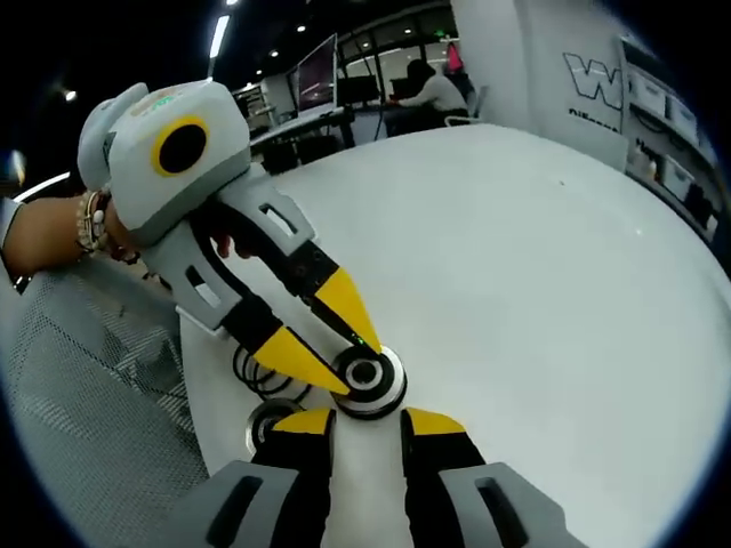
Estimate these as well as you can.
### How far is the wheel located at (369, 381) from me, looking through this camera?
119 millimeters

### Of the spot at (289, 305) and the spot at (467, 331), which one is farther from the camera?
the spot at (289, 305)

### Let me know the depth of the spot at (286, 323).
180 millimeters

